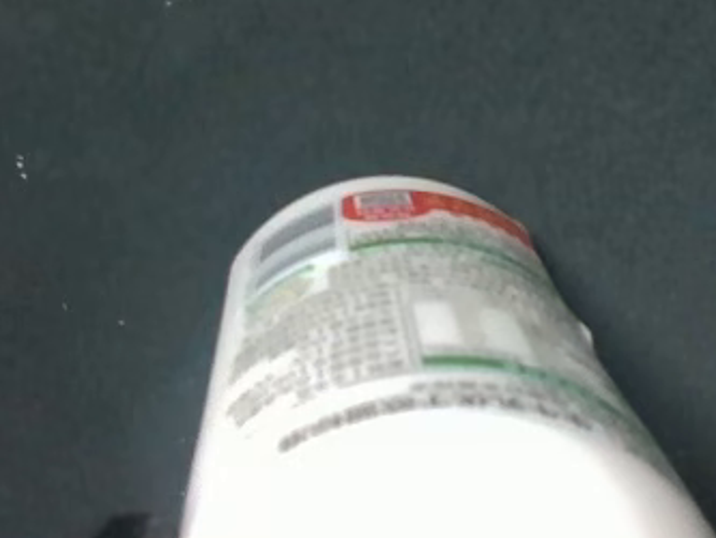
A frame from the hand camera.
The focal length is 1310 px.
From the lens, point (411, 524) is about 3.8 inches away.
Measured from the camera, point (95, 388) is 8.8 inches away.
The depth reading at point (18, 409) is 8.8 inches.
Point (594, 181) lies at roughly 8.6 inches from the camera.
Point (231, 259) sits 8.6 inches from the camera.
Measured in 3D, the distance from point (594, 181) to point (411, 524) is 5.2 inches.
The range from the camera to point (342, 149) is 8.5 inches.
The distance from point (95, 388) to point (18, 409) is 0.5 inches.
